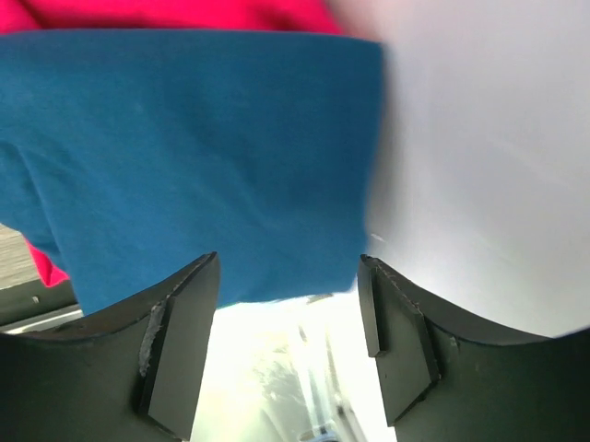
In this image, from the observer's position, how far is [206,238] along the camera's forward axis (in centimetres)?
22.3

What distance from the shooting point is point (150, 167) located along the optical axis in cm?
19.1

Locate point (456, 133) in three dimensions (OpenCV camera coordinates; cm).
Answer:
(6.9, -3.8, 15.4)

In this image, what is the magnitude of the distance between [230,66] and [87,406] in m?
0.152

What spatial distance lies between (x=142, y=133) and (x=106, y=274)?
105mm

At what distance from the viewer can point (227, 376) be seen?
42.1 centimetres

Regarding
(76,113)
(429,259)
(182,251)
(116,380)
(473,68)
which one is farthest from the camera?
(182,251)

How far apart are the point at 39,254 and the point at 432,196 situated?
263 millimetres

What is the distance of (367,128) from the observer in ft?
0.652

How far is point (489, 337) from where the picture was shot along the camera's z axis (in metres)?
0.066

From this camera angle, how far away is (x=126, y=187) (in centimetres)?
19.8

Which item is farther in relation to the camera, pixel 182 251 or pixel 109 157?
pixel 182 251

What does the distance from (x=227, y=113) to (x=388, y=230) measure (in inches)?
4.80

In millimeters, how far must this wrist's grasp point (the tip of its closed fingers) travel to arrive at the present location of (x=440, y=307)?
71

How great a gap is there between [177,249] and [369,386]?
280mm

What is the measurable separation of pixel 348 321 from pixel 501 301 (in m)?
0.234

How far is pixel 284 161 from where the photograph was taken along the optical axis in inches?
7.99

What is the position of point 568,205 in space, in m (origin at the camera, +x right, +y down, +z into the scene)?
(0.092, -0.005, 0.121)

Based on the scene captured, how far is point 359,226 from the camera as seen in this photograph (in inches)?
9.29

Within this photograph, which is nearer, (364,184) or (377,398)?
(364,184)

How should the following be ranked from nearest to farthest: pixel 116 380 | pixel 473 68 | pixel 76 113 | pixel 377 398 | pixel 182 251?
pixel 116 380
pixel 473 68
pixel 76 113
pixel 182 251
pixel 377 398

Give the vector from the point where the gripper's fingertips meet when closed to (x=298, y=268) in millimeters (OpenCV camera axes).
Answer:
(4, 15, 102)

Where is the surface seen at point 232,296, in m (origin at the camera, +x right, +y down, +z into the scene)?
(-0.045, 0.054, 0.258)

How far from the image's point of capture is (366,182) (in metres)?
0.220

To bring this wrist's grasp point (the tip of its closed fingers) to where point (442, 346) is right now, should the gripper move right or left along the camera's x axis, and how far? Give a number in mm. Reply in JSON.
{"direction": "right", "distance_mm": 31}

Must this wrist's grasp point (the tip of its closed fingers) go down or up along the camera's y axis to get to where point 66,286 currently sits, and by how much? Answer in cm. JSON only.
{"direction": "down", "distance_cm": 4.6}
